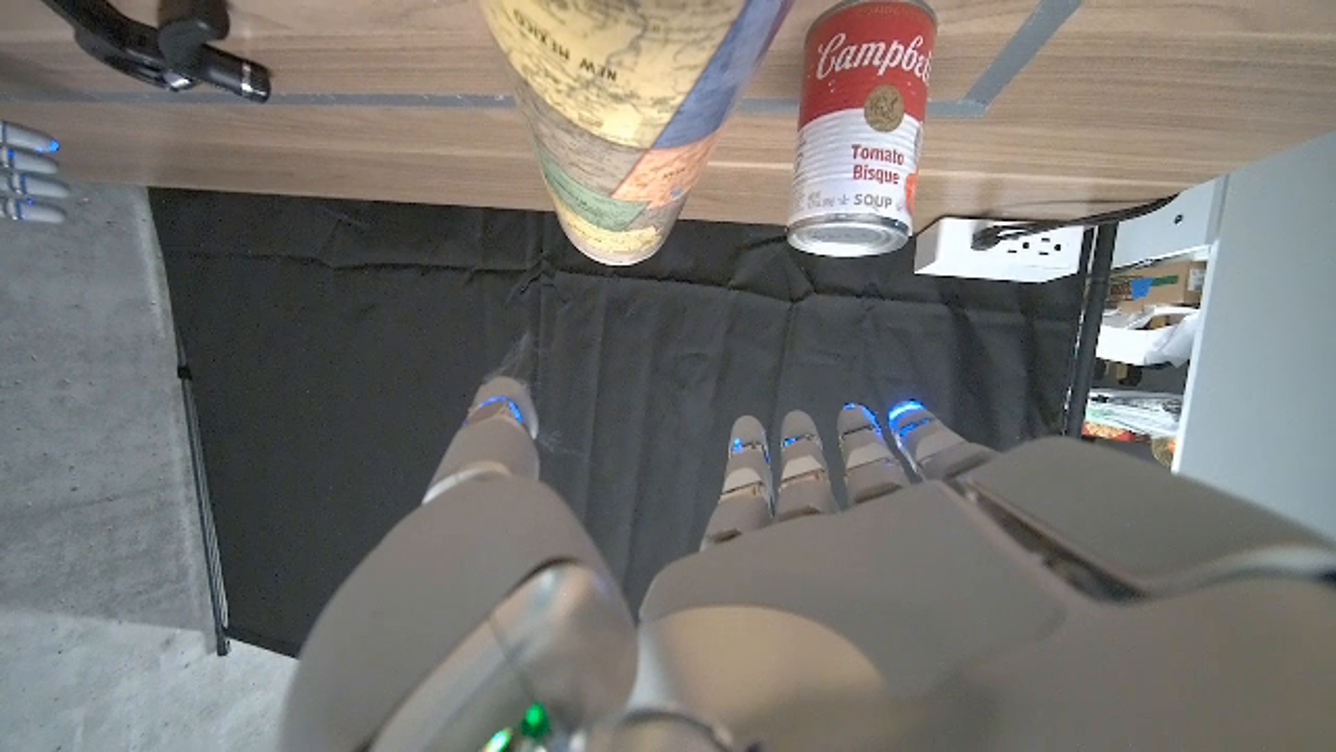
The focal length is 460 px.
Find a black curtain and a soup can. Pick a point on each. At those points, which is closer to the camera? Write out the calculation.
Black curtain: pixel (376, 356), depth ≈ 83.6 cm
Soup can: pixel (859, 126), depth ≈ 22.8 cm
Compare the depths: 22.8 < 83.6
Closer to the camera: soup can
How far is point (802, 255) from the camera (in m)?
0.662
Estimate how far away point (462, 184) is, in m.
0.563
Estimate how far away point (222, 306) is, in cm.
89.4
